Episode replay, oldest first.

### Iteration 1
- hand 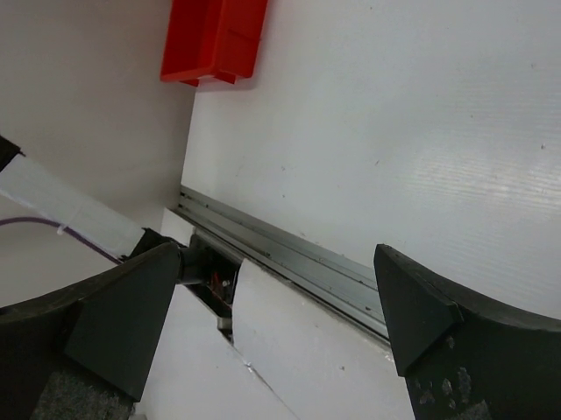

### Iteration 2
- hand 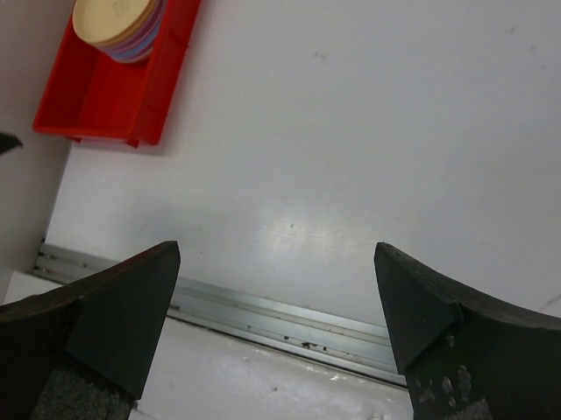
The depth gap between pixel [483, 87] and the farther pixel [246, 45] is eighteen centimetres.
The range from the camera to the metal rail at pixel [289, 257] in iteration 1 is forty-seven centimetres.
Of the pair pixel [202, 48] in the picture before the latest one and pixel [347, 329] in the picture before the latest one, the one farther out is pixel [202, 48] in the picture before the latest one.
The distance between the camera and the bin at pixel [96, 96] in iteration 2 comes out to seventy-five centimetres.
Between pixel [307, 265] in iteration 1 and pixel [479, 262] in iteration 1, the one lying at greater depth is pixel [307, 265] in iteration 1.
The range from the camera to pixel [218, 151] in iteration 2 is fifty-eight centimetres.
